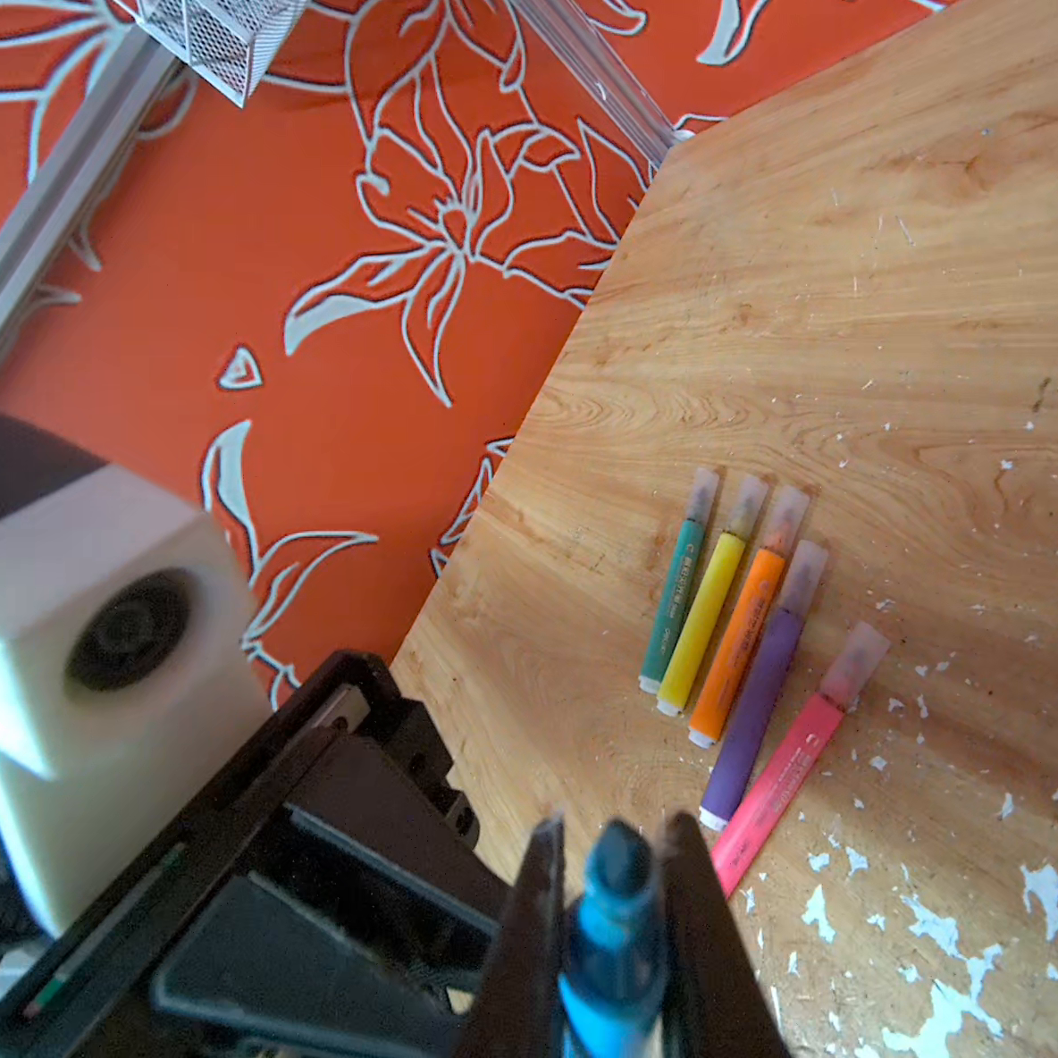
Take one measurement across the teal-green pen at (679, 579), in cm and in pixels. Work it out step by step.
True size ≈ 13.5 cm
Edges: (650, 692), (708, 469)
Apparent size = sqrt((708 - 650)^2 + (692 - 469)^2) = 230 px
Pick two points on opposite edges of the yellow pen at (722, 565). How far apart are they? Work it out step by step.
True size ≈ 13.5 cm
Edges: (666, 713), (756, 477)
Apparent size = sqrt((756 - 666)^2 + (713 - 477)^2) = 253 px
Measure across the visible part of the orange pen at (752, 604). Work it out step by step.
True size ≈ 13.5 cm
Edges: (699, 745), (797, 489)
Apparent size = sqrt((797 - 699)^2 + (745 - 489)^2) = 274 px
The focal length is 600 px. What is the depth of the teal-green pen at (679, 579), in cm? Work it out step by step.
Distance = focal length * true size / apparent size = 600 * 13.5 / 230 = 35.2 cm
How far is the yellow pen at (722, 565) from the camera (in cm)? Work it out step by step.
Distance = focal length * true size / apparent size = 600 * 13.5 / 253 = 32.0 cm
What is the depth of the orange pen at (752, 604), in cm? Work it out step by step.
Distance = focal length * true size / apparent size = 600 * 13.5 / 274 = 29.6 cm
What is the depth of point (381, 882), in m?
0.13
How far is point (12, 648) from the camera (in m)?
0.07
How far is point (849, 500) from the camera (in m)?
0.31
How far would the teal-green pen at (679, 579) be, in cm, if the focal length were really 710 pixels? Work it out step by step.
Distance = focal length * true size / apparent size = 710 * 13.5 / 230 = 41.7 cm
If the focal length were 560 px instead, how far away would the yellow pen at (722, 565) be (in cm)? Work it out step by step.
Distance = focal length * true size / apparent size = 560 * 13.5 / 253 = 29.9 cm
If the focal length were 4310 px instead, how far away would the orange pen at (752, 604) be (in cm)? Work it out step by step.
Distance = focal length * true size / apparent size = 4310 * 13.5 / 274 = 212.4 cm
